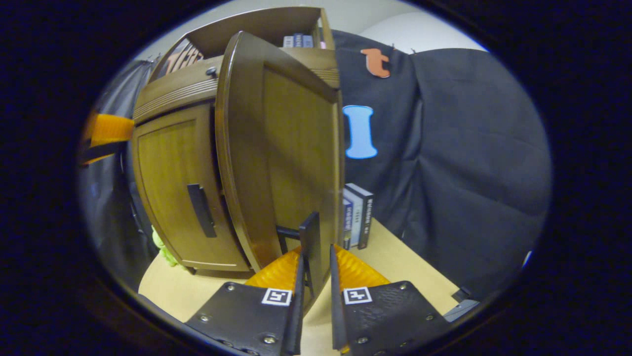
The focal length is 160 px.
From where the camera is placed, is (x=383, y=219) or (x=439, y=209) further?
(x=383, y=219)

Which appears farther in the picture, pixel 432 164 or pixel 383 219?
pixel 383 219

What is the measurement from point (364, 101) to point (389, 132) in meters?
0.06

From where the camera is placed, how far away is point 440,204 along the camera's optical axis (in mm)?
176

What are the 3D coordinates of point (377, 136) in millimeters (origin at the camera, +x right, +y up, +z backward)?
(82, 70, -194)

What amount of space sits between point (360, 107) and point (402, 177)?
5.03 inches

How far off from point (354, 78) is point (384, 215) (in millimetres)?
238

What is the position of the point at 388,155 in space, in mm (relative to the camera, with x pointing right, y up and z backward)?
(99, 41, -201)

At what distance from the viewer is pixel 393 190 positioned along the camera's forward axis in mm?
214

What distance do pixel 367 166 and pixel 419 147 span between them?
95 millimetres

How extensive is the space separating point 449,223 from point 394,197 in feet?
0.33

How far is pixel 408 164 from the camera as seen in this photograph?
8.14 inches

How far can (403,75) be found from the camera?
178 millimetres

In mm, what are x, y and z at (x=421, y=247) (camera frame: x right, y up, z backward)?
(180, -129, -207)

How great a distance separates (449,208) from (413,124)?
0.15m

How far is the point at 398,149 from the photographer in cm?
20.0

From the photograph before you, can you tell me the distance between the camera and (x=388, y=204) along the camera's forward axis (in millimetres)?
221

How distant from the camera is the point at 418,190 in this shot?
0.21 metres

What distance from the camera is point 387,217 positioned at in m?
0.23

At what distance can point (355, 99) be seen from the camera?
182 millimetres
